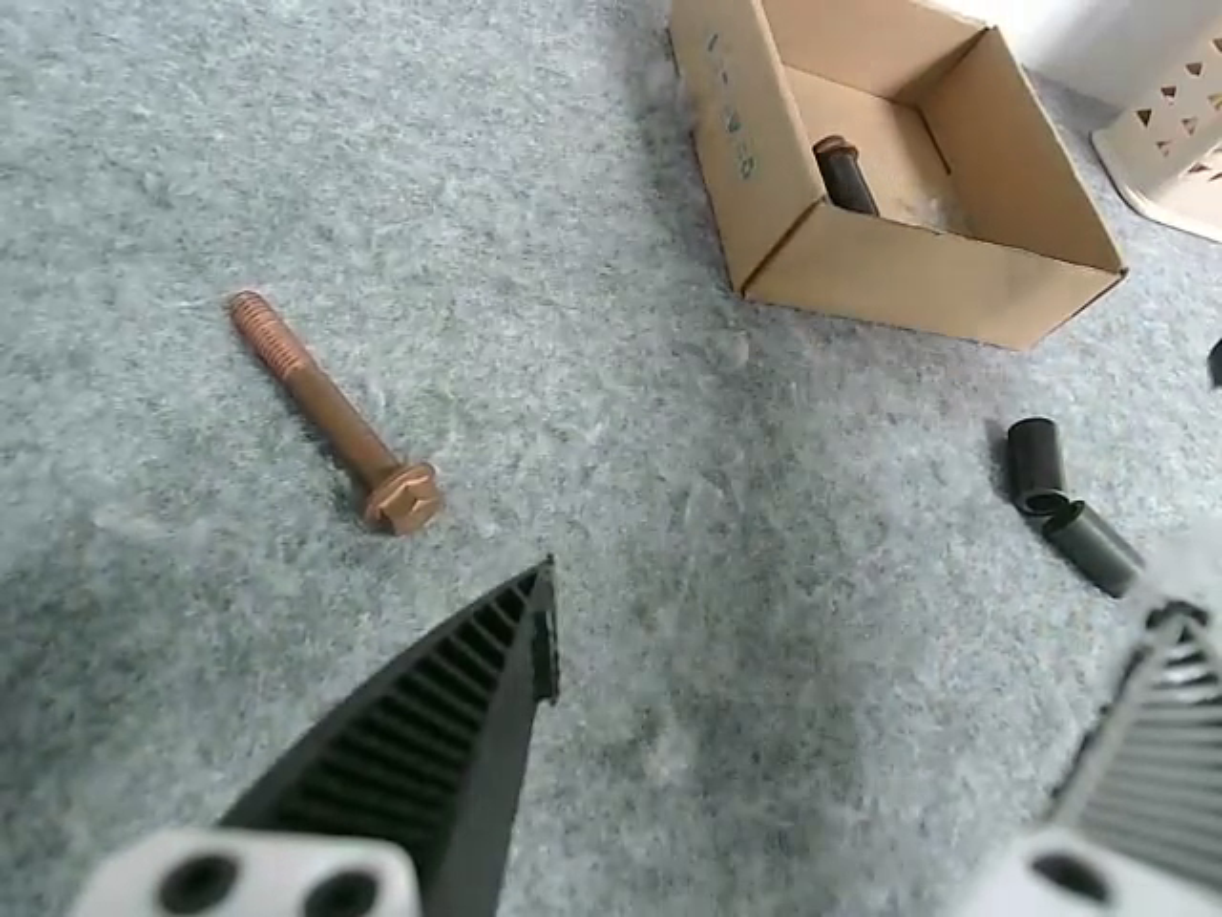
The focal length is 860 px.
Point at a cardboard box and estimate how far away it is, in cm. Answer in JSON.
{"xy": [898, 270], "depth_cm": 30.6}
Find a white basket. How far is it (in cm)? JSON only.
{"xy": [1165, 115], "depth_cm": 47.4}
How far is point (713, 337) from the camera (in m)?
0.293
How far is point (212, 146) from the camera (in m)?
0.245
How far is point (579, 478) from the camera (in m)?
0.241
